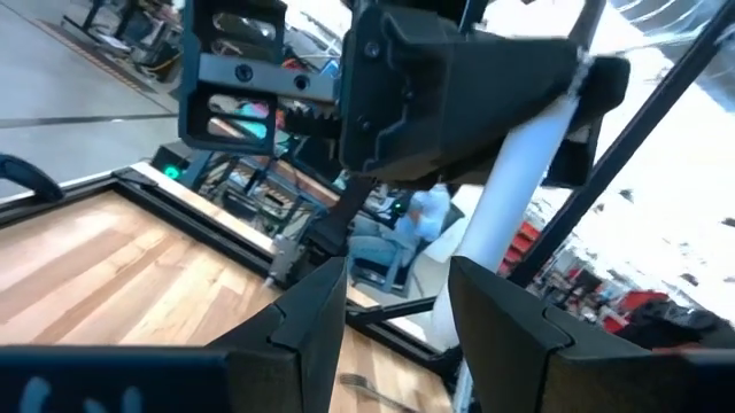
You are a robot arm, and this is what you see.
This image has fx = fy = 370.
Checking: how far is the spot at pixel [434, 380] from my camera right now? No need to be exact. Estimated at 75 centimeters.
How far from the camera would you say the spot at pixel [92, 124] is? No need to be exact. 295 centimeters from the camera.
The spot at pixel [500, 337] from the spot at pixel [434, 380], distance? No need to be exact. Approximately 76 centimeters.
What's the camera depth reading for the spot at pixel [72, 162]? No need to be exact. About 231 centimeters.
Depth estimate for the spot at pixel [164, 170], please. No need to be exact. That's 203 centimeters.
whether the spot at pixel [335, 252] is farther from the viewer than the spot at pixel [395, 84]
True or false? true
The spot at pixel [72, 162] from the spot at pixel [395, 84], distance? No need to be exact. Around 289 centimeters.
